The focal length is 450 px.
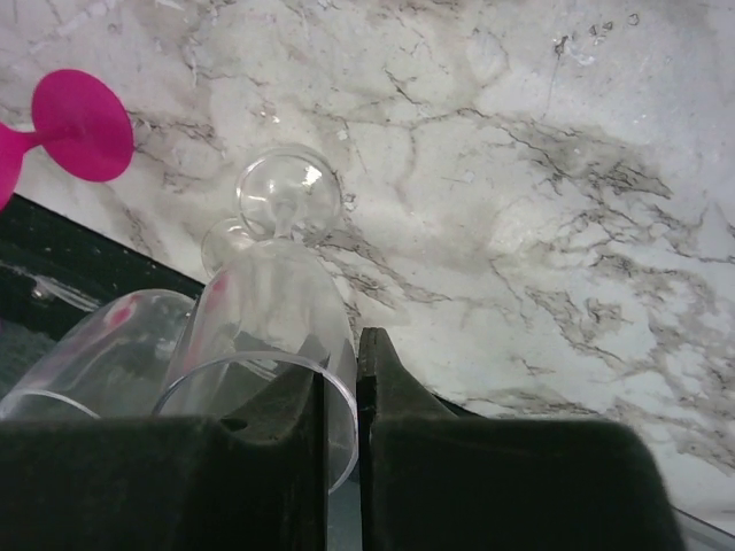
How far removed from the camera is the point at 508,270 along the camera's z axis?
304 millimetres

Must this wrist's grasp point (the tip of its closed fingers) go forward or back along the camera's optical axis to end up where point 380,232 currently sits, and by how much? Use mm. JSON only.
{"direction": "forward", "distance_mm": 158}

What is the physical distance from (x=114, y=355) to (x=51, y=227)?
232mm

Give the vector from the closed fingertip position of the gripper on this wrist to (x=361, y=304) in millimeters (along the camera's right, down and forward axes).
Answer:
(1, 2, 186)

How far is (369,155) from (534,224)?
0.373ft

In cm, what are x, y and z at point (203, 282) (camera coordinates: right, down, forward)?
(-12.8, 0.4, 35.0)

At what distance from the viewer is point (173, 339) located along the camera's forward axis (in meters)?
0.208

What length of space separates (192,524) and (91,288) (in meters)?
0.404

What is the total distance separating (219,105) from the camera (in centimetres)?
28.6

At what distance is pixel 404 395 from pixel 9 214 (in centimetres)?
40.0

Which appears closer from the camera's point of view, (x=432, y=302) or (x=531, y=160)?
(x=531, y=160)

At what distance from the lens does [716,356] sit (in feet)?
1.004

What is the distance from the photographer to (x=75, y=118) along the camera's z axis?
12.01 inches

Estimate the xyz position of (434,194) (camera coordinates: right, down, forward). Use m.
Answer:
(0.042, -0.053, 0.289)

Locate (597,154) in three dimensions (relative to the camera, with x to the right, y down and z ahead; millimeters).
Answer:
(133, -72, 262)

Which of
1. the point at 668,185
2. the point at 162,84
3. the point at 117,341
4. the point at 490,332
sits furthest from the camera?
the point at 490,332

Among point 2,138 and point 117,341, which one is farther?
point 2,138

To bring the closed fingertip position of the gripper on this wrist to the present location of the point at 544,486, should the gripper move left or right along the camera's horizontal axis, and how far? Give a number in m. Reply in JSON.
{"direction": "right", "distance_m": 0.019}

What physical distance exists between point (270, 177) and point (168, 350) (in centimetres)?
14.4

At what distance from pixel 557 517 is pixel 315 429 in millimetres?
44

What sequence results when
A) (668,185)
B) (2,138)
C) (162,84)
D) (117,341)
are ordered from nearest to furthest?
(117,341)
(2,138)
(668,185)
(162,84)

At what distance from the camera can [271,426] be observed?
0.235 feet

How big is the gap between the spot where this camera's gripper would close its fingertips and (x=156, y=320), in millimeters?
111

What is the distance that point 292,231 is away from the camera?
0.317 meters

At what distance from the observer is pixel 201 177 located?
1.020 ft

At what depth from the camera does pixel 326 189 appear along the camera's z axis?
300 millimetres

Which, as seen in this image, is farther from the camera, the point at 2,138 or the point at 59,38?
the point at 59,38
